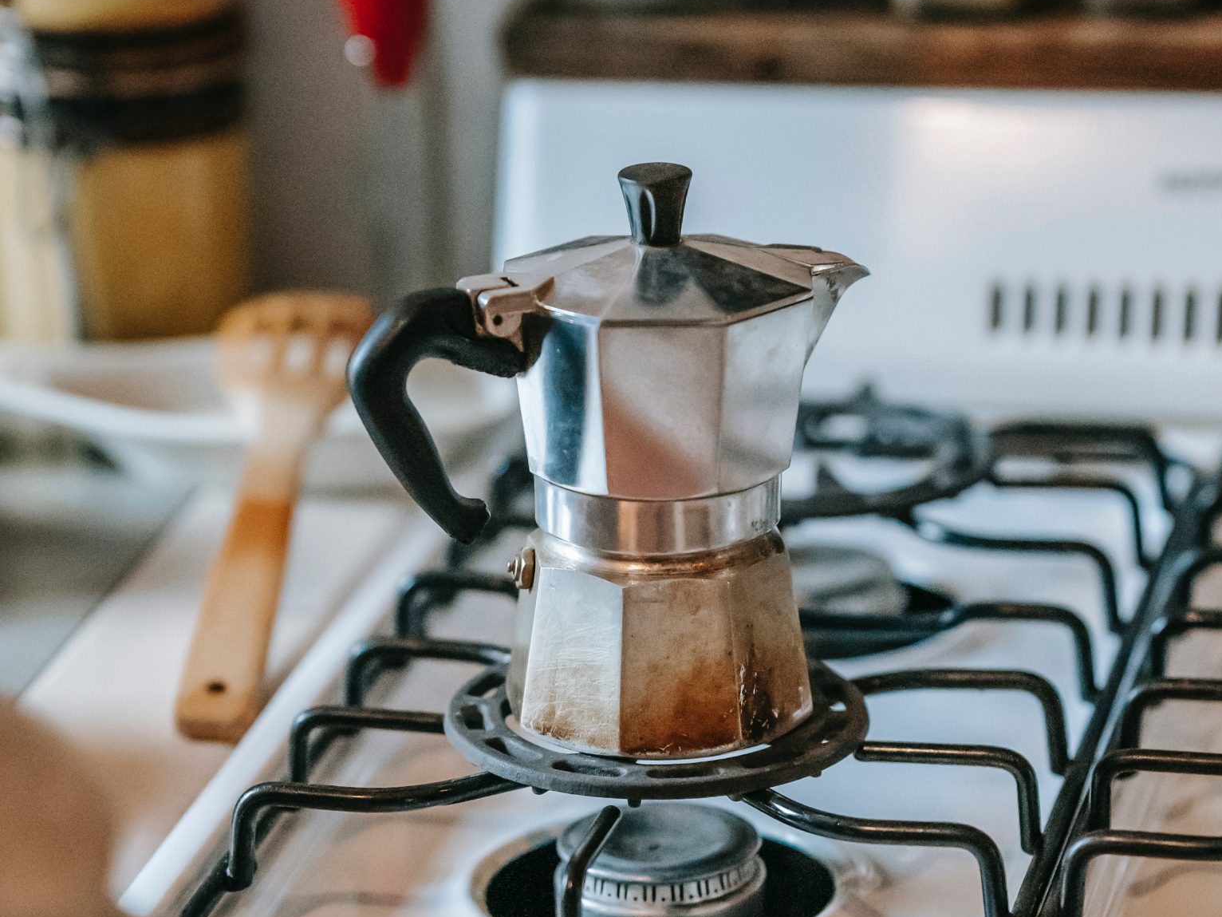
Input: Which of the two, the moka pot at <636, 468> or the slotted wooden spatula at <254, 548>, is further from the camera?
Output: It would be the slotted wooden spatula.
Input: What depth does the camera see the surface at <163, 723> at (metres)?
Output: About 1.034 metres from the camera.
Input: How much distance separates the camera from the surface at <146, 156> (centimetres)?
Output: It's 126.1 centimetres away.
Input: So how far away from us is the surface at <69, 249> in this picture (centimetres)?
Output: Around 127.0 centimetres.
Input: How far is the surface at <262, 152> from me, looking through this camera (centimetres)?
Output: The camera is 133.9 centimetres from the surface at <262, 152>.
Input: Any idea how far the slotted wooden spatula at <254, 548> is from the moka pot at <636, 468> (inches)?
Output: Just about 8.7 inches.
